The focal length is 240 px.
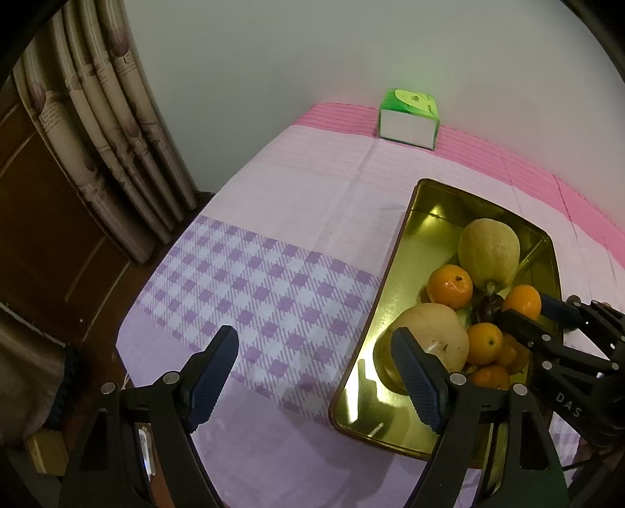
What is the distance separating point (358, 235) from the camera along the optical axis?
0.238 metres

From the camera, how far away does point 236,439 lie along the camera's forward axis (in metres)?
0.145

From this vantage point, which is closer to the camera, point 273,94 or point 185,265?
point 185,265

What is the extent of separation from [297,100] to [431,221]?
443 millimetres

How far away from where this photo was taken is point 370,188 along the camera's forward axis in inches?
10.86

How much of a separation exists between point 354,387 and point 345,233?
0.482ft

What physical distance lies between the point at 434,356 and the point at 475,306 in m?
0.144

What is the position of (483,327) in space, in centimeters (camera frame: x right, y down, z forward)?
(12.9, 4.7, 14.4)

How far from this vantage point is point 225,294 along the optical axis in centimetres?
21.5

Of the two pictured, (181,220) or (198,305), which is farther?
(181,220)

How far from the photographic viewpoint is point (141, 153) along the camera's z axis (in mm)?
642

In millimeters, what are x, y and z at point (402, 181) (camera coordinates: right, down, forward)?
(116, -109, 281)

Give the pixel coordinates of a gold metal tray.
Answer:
[391,274]

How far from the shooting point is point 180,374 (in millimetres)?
71

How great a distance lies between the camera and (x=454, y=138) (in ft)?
1.146

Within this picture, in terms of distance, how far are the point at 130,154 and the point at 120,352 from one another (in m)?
0.793

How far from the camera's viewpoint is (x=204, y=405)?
0.224 ft

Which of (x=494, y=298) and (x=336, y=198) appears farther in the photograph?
(x=336, y=198)
